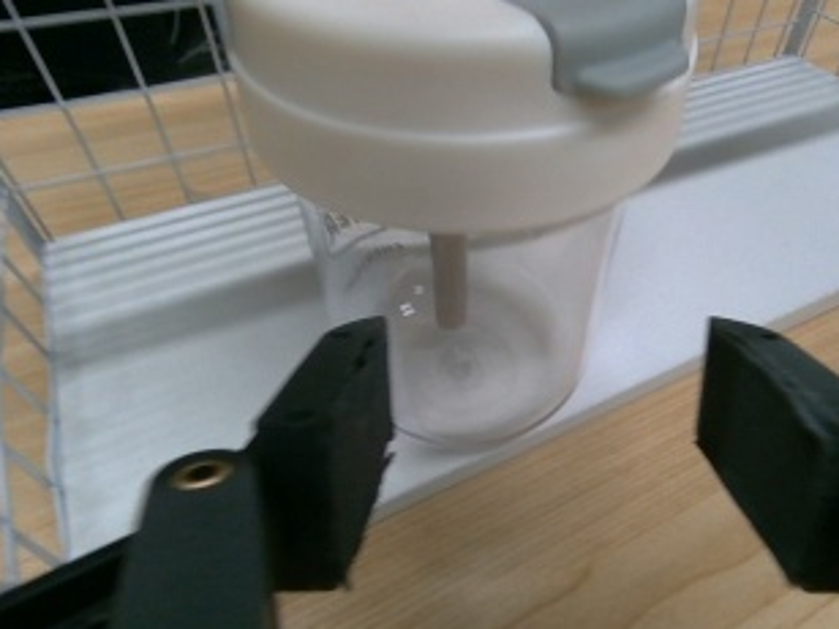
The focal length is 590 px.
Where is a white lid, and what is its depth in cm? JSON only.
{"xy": [412, 123], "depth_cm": 8.1}
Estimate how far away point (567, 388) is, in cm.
16.8
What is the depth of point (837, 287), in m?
0.21
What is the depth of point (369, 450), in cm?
8.5
